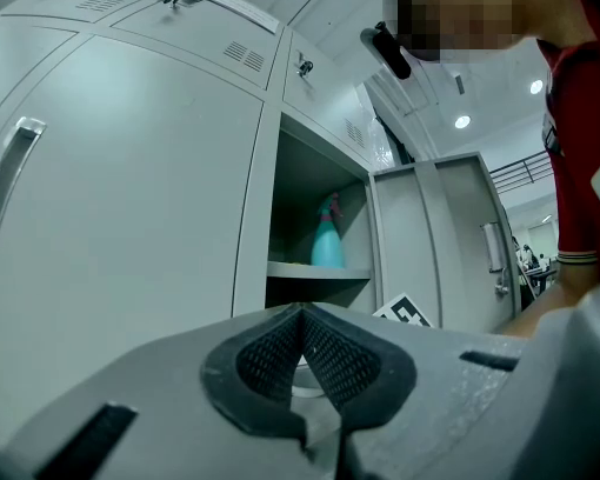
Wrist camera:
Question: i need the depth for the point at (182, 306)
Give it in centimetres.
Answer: 11.7 cm.

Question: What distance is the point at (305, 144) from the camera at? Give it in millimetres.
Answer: 283 mm.

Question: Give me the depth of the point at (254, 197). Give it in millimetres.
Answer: 173 mm.

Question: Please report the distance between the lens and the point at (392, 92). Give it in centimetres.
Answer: 294.6 cm.

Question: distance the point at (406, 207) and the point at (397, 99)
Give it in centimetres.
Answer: 469.1 cm.

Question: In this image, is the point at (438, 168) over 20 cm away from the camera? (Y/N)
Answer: Y.

